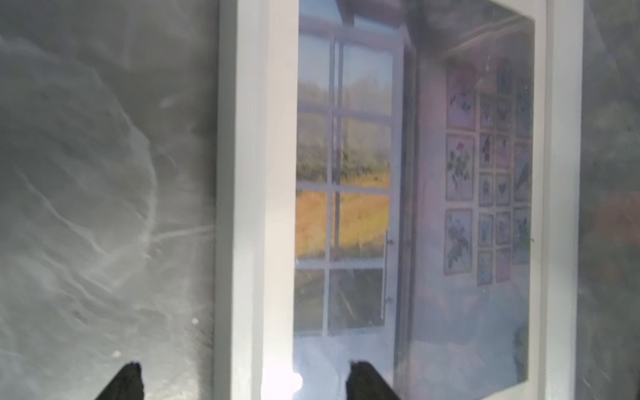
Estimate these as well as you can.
**Question:** What's the camera's distance to the surface at (349, 339)? Measure in millimetres. A rough figure will do.
**Answer:** 233

**Question:** What's the camera's distance to the surface at (44, 262)? Measure in millimetres. A rough figure will do.
**Answer:** 128

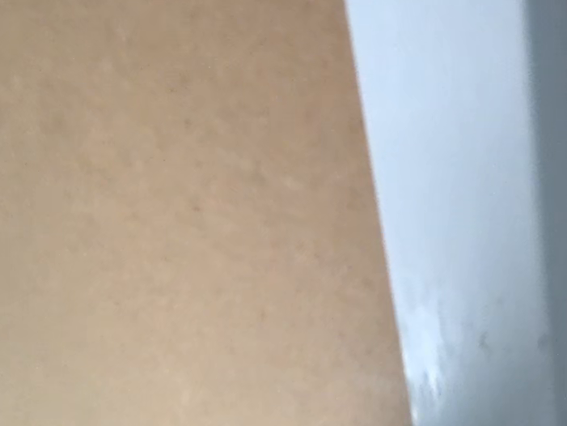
**Question:** What's the camera's distance to the surface at (87, 296)? Measure in millimetres. A rough figure will do.
**Answer:** 103

**Question:** What's the camera's distance to the surface at (124, 261)? Measure in millimetres. A rough figure will do.
**Answer:** 96

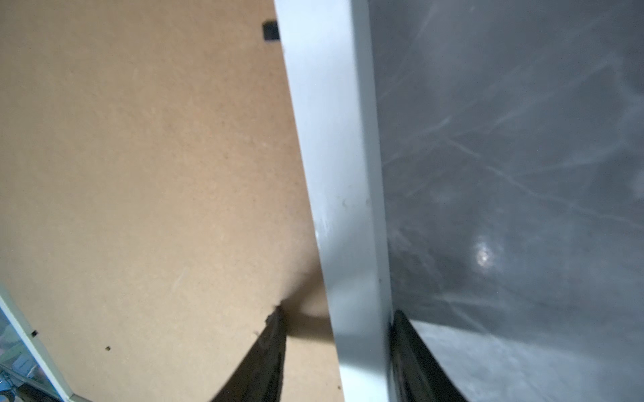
**Question:** What's the camera's distance to the surface at (525, 369)? Measure in millimetres. A rough figure will do.
**Answer:** 89

**Question:** What's the camera's distance to the surface at (549, 328)? Measure in millimetres. A rough figure will do.
**Answer:** 81

